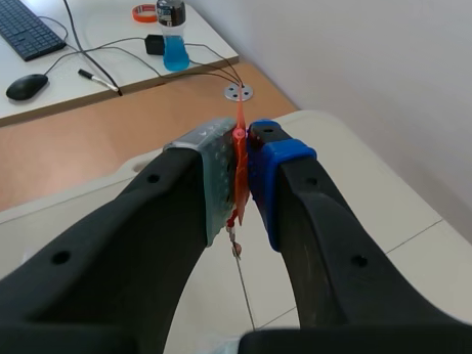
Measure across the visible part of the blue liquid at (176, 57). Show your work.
Real size ≈ 9.3 cm
Opposite edges: (176, 36), (176, 71)
Apparent size = 71 - 36 = 35 px
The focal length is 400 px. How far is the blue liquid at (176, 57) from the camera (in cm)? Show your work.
Distance from the camera = focal length * real size / apparent size = 400 * 9.3 / 35 = 106.3 cm
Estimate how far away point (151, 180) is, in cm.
9.0
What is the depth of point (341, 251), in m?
0.07
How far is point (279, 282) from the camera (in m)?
0.44
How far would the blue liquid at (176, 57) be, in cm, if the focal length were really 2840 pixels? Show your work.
Distance from the camera = focal length * real size / apparent size = 2840 * 9.3 / 35 = 754.6 cm
